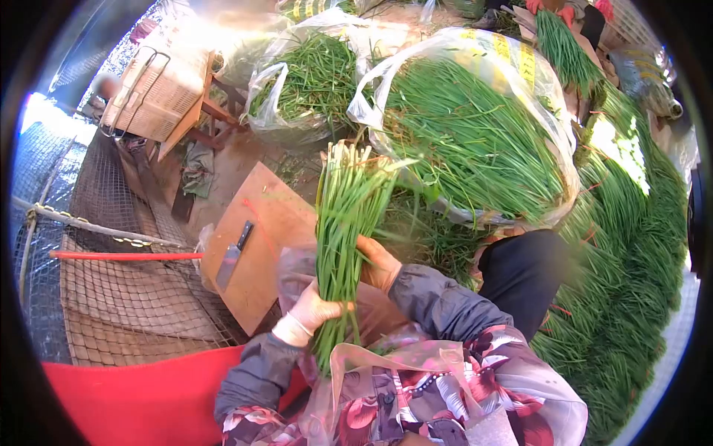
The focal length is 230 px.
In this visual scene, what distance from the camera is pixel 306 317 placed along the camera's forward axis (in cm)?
31.0

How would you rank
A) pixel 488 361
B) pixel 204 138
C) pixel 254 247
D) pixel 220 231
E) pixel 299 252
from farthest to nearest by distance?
pixel 204 138
pixel 220 231
pixel 254 247
pixel 299 252
pixel 488 361

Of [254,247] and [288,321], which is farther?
[254,247]

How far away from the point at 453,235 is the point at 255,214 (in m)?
0.618

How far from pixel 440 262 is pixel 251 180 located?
0.660 m

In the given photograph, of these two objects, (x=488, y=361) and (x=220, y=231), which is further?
(x=220, y=231)

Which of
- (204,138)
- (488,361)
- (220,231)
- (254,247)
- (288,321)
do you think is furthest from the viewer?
(204,138)

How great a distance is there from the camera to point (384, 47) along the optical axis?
0.975 metres

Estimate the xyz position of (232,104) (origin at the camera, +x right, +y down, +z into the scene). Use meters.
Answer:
(-0.725, -0.675, 1.033)

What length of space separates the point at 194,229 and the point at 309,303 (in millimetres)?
1175

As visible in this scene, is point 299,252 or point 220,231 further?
point 220,231

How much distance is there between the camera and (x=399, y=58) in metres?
0.487

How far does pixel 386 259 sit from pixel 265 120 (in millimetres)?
531

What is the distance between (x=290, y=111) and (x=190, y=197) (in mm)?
1074

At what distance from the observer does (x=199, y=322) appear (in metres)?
0.580

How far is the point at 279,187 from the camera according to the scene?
0.652 m

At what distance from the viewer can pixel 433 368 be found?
0.197 meters

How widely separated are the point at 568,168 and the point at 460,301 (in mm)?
441

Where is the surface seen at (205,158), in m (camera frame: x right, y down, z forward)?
(-0.931, -0.381, 1.112)

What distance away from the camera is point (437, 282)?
0.323 metres

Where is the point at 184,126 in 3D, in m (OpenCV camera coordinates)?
(-0.817, -0.445, 0.766)

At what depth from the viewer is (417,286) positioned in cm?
32.1

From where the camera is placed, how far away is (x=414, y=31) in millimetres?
956
